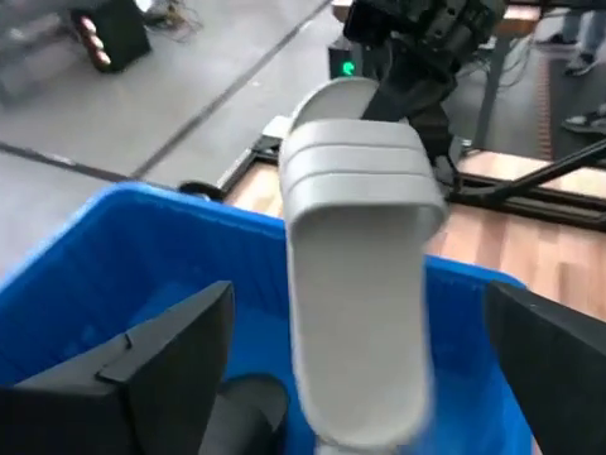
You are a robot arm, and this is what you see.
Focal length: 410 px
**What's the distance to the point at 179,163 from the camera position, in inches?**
96.3 in

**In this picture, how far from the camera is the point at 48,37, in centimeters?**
344.8 cm

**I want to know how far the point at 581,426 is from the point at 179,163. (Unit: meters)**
2.529 m

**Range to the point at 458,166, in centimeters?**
82.4 cm

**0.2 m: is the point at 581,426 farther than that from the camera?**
No

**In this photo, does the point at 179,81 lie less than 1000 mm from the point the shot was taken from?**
No

